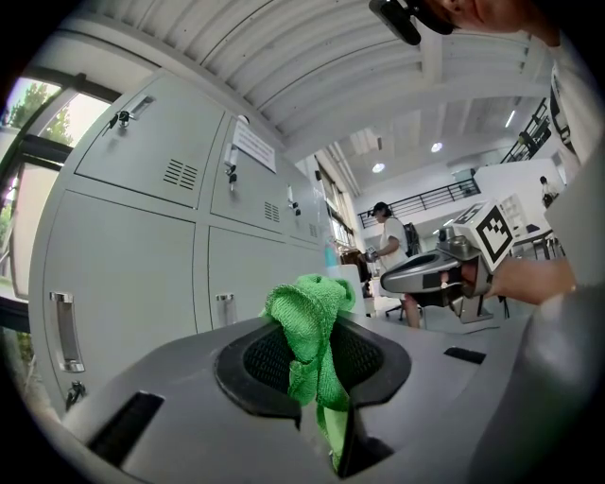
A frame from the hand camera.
Q: Is the point at (278, 235) less than 0.7m away from where the picture was taken? Answer yes or no.
A: Yes.
Q: Is the point at (335, 161) less than 2m away from where the picture was taken? Answer yes or no.
A: No.
Q: Is the point at (259, 274) less than 0.2m away from where the picture was taken? Answer yes or no.
A: No.
Q: Is the point at (413, 173) less than 8m away from where the picture was taken? Answer yes or no.
A: Yes.
Q: Is the point at (367, 131) less than 6m away from where the picture was taken? Answer yes or no.
A: Yes.
